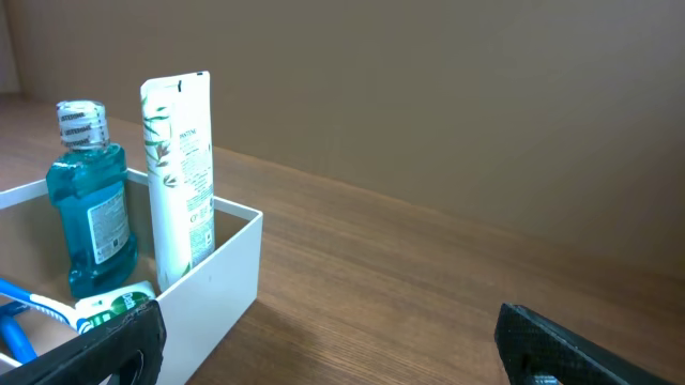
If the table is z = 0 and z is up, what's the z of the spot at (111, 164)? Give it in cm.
12.8cm
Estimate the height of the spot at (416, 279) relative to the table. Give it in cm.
0.0cm
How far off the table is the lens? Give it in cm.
26.1cm
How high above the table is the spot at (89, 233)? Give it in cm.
7.8cm
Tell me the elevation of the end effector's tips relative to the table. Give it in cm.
19.0cm
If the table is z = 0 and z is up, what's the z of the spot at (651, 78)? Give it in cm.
27.0cm
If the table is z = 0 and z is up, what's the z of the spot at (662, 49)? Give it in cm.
30.5cm
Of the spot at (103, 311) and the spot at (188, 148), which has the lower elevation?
the spot at (103, 311)
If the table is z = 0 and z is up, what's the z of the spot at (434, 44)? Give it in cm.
26.4cm
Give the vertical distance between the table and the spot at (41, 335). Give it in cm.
0.0cm
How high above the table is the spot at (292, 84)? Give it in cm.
15.9cm
